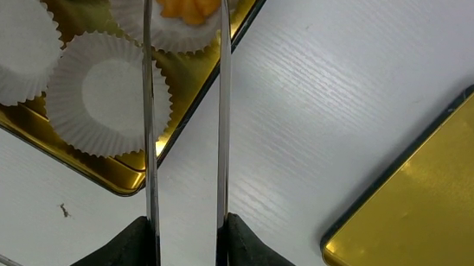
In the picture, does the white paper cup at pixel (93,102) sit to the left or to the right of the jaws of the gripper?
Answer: left
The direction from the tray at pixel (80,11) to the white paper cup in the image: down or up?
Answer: down
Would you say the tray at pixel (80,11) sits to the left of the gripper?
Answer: yes
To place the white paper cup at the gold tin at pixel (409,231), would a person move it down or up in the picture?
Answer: down
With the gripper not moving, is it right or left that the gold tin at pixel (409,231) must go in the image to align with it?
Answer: left
